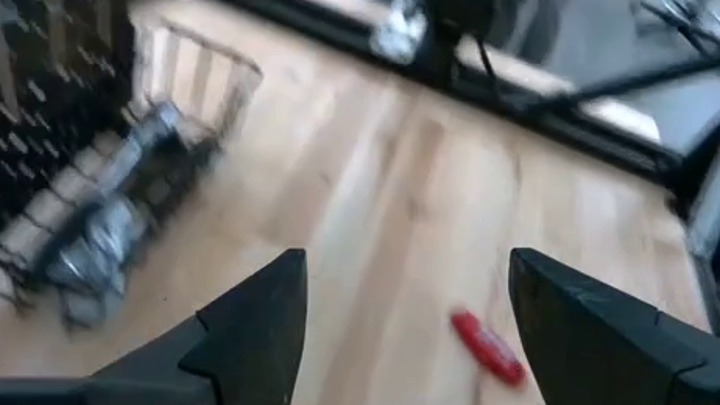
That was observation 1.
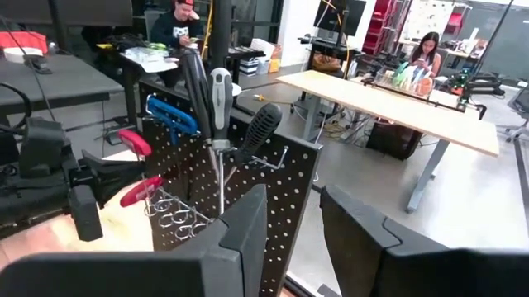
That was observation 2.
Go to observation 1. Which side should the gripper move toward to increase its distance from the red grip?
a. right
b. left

b.

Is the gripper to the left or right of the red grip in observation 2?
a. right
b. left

a.

